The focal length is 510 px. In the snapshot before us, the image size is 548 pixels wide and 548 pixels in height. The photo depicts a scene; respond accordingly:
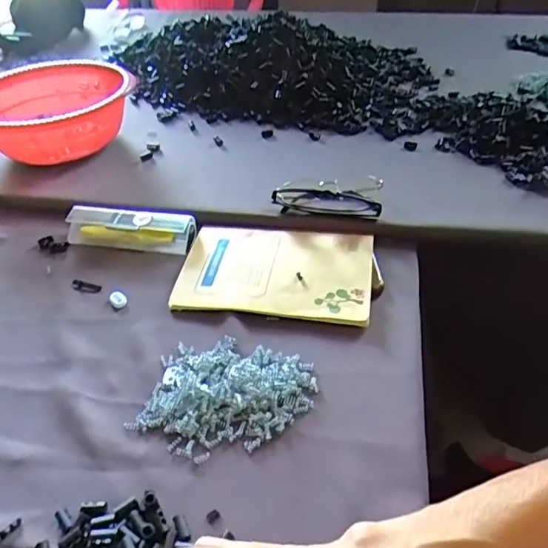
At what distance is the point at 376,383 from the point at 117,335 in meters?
0.26

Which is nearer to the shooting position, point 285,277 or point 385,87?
point 285,277

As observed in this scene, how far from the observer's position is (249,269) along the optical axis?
1.830ft

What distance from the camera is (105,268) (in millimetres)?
603

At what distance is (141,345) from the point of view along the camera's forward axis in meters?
0.51

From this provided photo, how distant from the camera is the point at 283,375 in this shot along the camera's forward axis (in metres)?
0.46

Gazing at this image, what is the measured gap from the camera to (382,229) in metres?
0.61

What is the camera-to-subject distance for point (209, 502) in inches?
15.34

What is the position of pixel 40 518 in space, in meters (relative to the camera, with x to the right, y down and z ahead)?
(-0.174, 0.182, 0.382)

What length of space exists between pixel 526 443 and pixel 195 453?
0.71 meters

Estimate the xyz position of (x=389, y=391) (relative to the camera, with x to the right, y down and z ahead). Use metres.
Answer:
(0.103, 0.105, 0.458)

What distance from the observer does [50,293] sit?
57.5 cm

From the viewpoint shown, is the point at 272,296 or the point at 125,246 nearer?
the point at 272,296

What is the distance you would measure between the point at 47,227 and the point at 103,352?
0.24m

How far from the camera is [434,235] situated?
0.60 m

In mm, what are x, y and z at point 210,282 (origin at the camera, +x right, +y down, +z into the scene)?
(-69, 9, 558)

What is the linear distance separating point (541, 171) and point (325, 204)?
0.940 ft

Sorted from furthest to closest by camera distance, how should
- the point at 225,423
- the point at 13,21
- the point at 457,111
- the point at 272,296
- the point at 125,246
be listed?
the point at 13,21 → the point at 457,111 → the point at 125,246 → the point at 272,296 → the point at 225,423

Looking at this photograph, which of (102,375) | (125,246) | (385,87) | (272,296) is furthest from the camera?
(385,87)

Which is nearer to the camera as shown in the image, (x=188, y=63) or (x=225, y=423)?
(x=225, y=423)

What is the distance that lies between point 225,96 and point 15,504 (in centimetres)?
69.1

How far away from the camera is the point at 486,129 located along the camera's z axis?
0.73 meters

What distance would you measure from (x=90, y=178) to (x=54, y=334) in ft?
0.99
